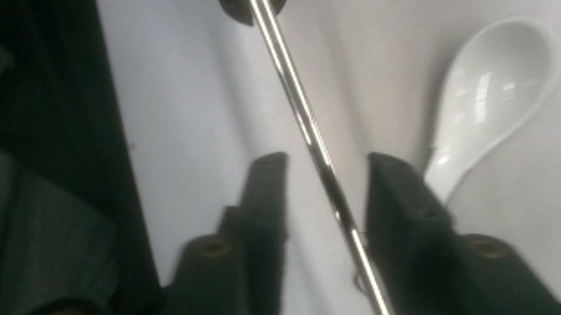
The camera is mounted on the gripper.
Query: how long is the white spoon near [502, 73] actually, not in the image
(A) 0.07 m
(B) 0.02 m
(C) 0.03 m
Result: A
Query: Guess how far the white spoon near [502, 73] is from the lens.
(A) 0.50 m
(B) 0.10 m
(C) 0.29 m
(D) 0.17 m
Result: D
Query: The white spoon near [502, 73] — how wide is it in reality?
(A) 0.17 m
(B) 0.08 m
(C) 0.02 m
(D) 0.04 m
Result: D
